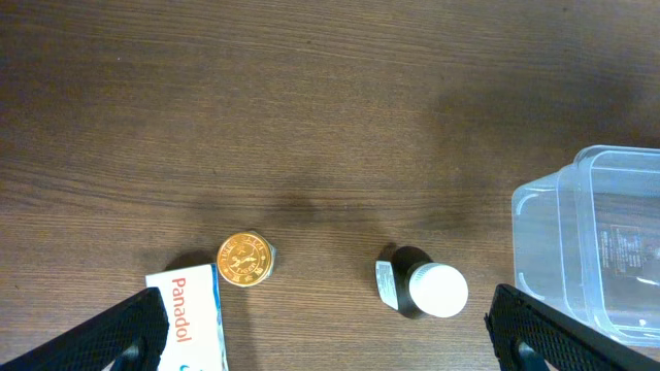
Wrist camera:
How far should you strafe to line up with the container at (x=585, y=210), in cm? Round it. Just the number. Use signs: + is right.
17
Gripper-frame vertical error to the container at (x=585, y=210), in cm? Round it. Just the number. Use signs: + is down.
4
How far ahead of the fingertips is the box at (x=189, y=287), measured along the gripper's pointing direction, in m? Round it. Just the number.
0.13
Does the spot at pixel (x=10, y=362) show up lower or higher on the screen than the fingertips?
lower
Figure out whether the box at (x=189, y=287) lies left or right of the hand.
left
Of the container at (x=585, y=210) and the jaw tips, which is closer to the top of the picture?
the container at (x=585, y=210)
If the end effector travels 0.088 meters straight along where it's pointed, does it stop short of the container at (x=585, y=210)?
yes
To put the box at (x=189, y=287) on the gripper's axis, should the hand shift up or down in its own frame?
down
